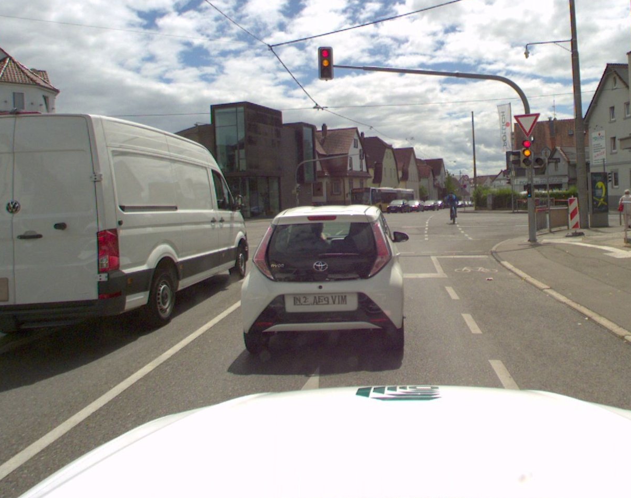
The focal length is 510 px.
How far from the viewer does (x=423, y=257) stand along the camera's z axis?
12753 mm

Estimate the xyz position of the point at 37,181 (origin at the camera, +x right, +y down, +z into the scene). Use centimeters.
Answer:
(-281, -72, 569)

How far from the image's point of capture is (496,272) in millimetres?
9942

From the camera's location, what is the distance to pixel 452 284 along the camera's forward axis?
28.5 feet

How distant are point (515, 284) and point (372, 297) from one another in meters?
4.75

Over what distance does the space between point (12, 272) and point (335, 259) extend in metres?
3.35

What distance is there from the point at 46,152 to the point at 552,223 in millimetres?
19304

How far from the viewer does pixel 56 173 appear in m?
5.70

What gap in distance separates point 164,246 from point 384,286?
3210mm

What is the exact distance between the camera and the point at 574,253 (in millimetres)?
11064

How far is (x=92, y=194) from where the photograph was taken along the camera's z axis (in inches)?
224

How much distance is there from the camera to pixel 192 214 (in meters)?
7.89

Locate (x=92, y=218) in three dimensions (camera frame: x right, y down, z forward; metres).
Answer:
(-2.27, -0.34, 5.69)

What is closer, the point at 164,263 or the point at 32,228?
the point at 32,228

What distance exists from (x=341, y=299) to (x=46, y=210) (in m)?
3.24

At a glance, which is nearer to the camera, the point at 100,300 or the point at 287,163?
the point at 100,300

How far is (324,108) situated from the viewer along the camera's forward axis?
30650 mm

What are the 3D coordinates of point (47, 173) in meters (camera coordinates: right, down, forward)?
(-2.73, -0.81, 5.70)

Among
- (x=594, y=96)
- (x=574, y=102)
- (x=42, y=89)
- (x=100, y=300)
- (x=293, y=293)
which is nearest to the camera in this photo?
(x=293, y=293)

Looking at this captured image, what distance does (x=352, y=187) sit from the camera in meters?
64.1

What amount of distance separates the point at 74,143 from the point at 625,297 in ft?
23.6

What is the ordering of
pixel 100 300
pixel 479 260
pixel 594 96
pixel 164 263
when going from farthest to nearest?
pixel 594 96 → pixel 479 260 → pixel 164 263 → pixel 100 300

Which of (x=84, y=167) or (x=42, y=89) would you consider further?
(x=42, y=89)
